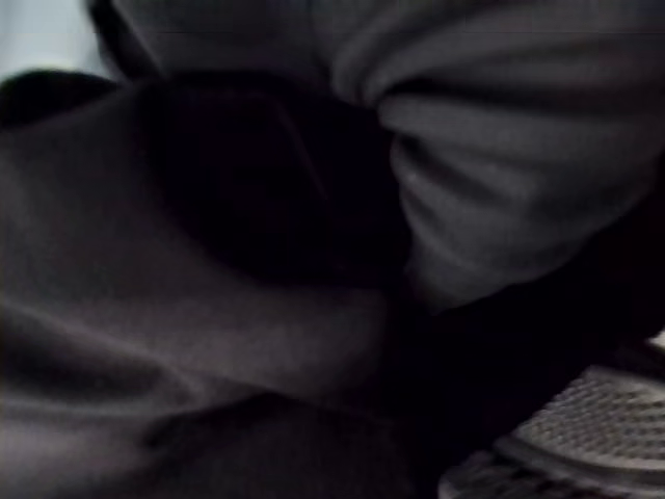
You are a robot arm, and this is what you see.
Report the depth value at point column 73, row 120. [centimeters] Answer: 5.9 centimetres.
How far is point column 182, row 325 from where the picture was taken (centimeters)? Answer: 6.3 centimetres.
How far does point column 175, row 250 lie from the point of view of this shot (centimeters)? Answer: 6.2 centimetres.
Please report the distance between the lens and point column 181, row 19. [centimeters] Answer: 6.5 centimetres.
What's the depth of point column 557, row 32 in this frame (centimeters)? Answer: 3.9 centimetres.
Point column 515, row 217 — depth (centimeters)? Answer: 5.5 centimetres.
